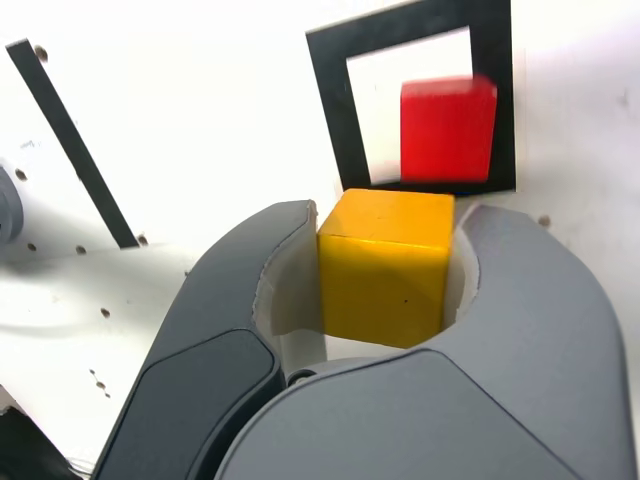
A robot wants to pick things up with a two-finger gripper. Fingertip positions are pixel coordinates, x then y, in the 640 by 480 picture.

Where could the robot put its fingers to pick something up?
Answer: [[381, 127], [507, 121]]

